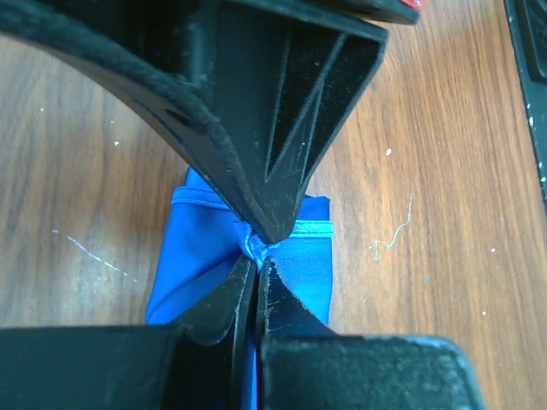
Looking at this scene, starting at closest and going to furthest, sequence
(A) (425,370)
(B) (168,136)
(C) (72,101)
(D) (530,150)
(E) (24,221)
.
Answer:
(A) (425,370) < (B) (168,136) < (E) (24,221) < (C) (72,101) < (D) (530,150)

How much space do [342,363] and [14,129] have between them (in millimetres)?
193

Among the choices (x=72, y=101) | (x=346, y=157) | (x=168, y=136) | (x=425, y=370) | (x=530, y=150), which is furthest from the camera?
(x=530, y=150)

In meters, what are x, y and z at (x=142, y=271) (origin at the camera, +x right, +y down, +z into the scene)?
(-0.064, 0.033, 0.166)

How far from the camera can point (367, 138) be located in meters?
0.236

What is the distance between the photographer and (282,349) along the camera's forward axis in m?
0.032

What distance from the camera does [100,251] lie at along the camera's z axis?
16.2 cm

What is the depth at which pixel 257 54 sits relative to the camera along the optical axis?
0.259ft

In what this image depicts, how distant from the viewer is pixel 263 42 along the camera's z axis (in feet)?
0.260

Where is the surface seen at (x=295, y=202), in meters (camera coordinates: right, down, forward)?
(0.008, -0.001, 0.126)

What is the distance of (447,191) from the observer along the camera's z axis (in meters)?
0.250

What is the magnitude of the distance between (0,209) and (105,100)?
0.238 feet

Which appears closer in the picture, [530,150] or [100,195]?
[100,195]

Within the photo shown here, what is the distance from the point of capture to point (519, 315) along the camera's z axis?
0.245 metres

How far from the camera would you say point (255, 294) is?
0.103m

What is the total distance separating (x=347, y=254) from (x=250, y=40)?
0.157m

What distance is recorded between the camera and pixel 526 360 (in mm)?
236

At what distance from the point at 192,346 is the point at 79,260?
0.472ft

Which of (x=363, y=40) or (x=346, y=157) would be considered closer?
(x=363, y=40)

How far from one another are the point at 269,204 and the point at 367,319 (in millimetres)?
127

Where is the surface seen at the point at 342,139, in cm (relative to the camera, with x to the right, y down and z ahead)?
(4.7, -4.4, 22.8)

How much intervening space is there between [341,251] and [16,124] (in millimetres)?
185

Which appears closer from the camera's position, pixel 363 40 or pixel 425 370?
pixel 425 370
